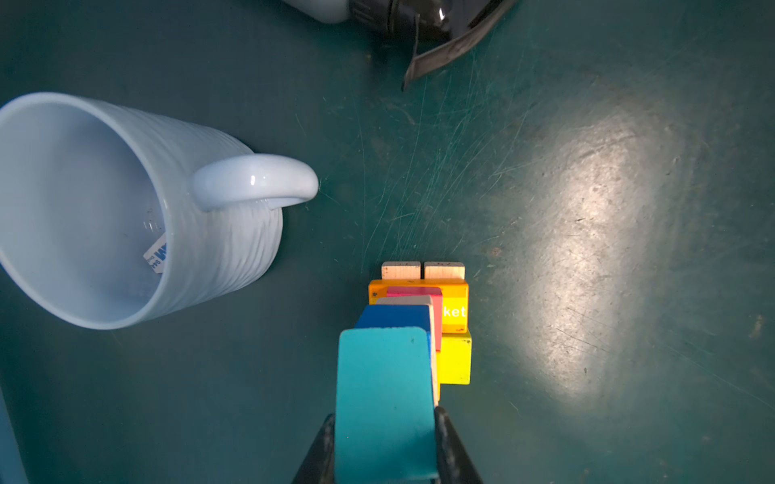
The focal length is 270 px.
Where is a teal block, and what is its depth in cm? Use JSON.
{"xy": [386, 424], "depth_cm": 8.1}
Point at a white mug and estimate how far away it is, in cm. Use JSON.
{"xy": [114, 177], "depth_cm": 13.3}
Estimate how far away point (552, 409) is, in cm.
19.4
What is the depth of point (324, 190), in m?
0.182
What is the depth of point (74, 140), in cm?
11.0
